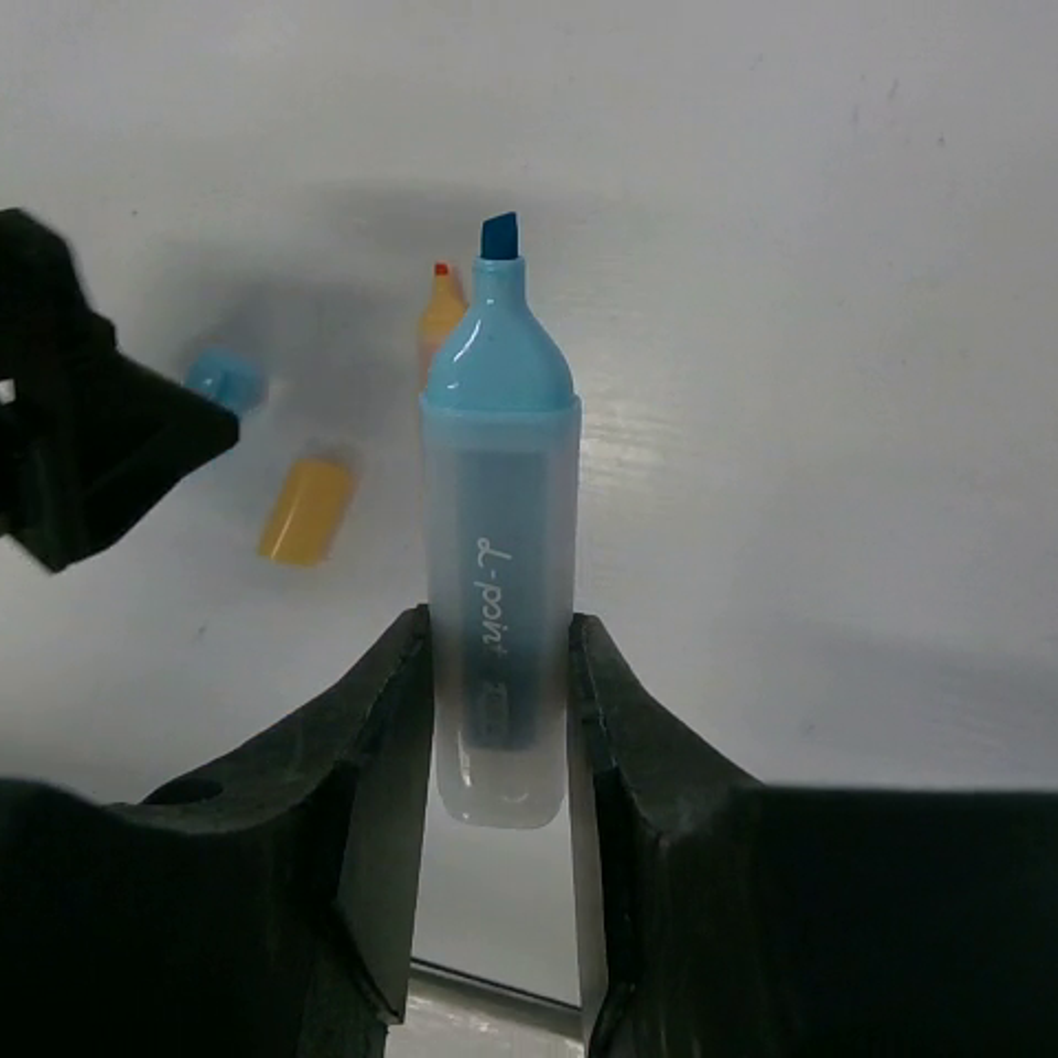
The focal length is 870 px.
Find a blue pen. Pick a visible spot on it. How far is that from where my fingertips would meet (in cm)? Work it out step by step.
Where the fingertips would meet: at (500, 634), depth ≈ 14.9 cm
Blue pen: at (499, 397), depth ≈ 12.0 cm
Ahead = object depth - fingertip depth = 12.0 - 14.9 = -2.9 cm
Right of the fingertips ≈ 0.1 cm
Down from the fingertips ≈ -3.6 cm
Straight-line distance = sqrt(ahead^2 + right^2 + down^2) = sqrt((-2.9)^2 + 0.1^2 + (-3.6)^2) = 4.6 cm
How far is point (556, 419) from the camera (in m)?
0.122
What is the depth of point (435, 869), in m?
0.330
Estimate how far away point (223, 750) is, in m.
0.356
